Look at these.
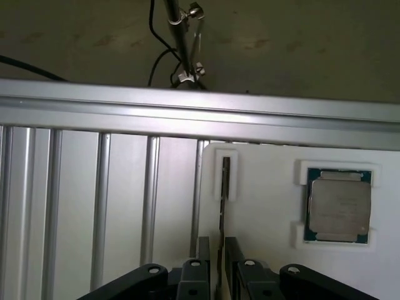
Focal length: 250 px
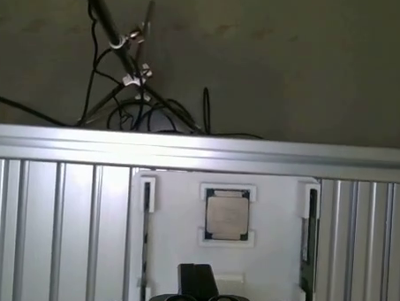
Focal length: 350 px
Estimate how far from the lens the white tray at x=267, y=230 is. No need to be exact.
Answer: 375 mm
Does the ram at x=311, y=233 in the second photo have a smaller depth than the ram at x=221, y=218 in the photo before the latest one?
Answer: no
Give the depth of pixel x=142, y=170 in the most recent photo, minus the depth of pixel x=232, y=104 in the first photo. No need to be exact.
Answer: 173 mm
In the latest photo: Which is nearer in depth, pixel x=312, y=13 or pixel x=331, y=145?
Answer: pixel x=331, y=145
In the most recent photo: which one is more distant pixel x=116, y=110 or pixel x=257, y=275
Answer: pixel x=116, y=110
